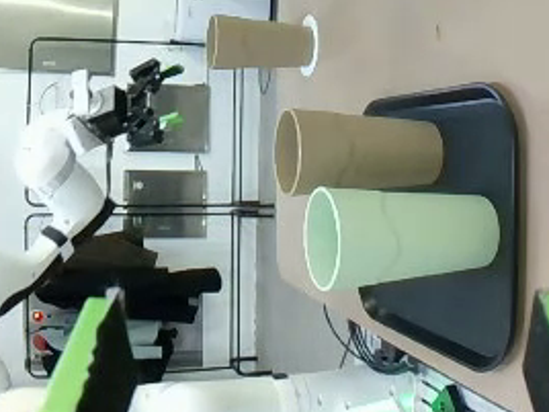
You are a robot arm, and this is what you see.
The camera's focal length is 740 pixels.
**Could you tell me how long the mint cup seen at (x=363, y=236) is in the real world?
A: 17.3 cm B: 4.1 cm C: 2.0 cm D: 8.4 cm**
A

